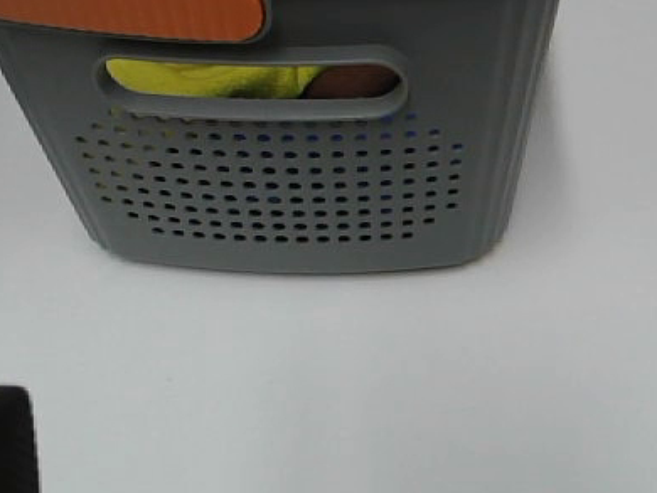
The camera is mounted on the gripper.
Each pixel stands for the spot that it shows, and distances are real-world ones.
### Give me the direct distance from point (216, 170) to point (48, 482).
15.5 cm

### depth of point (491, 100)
32.8 cm

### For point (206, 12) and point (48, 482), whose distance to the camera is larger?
point (48, 482)

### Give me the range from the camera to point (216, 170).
37.3 cm

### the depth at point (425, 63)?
31.1 cm

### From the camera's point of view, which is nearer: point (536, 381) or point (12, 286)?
point (536, 381)

